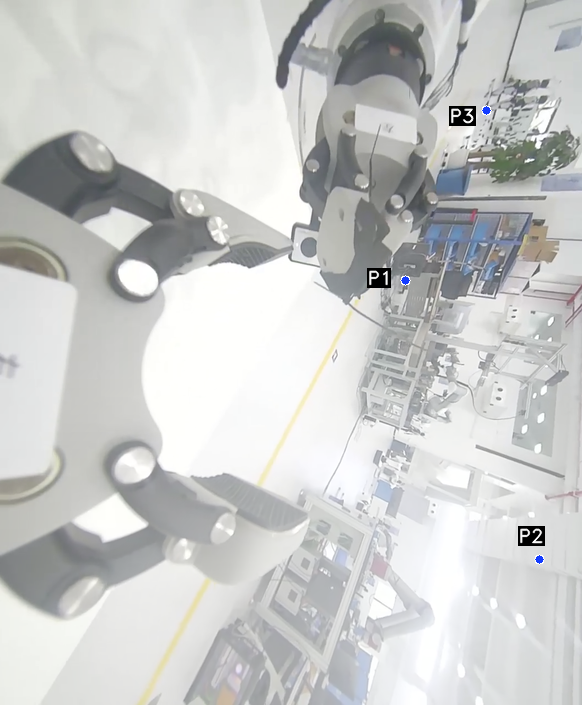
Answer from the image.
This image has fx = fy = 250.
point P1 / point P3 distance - 3.4 m.
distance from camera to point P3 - 4.3 m.
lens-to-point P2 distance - 3.9 m.
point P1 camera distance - 4.2 m.
